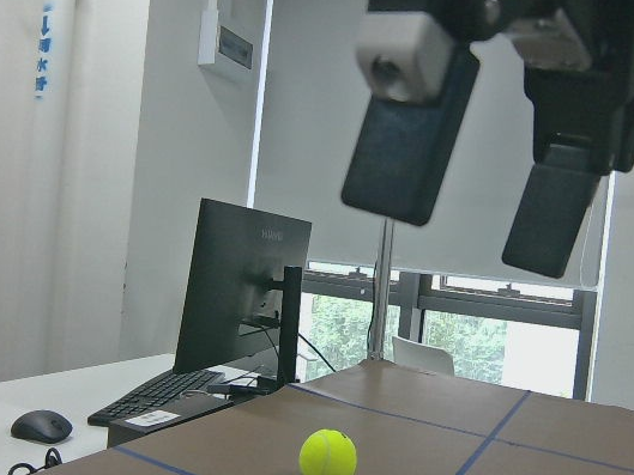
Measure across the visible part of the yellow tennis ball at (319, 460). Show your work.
True size ≈ 6.7 cm
Opposite edges: (299, 460), (356, 460)
Apparent size = 356 − 299 = 57 px
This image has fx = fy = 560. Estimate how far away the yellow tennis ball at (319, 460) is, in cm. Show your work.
Distance from the camera = focal length × true size / apparent size = 560 × 6.7 / 57 = 65.8 cm
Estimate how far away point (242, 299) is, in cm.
114.1
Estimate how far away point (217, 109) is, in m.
2.630
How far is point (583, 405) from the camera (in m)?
1.179
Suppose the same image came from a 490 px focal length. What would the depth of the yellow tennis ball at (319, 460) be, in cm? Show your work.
Distance from the camera = focal length × true size / apparent size = 490 × 6.7 / 57 = 57.6 cm
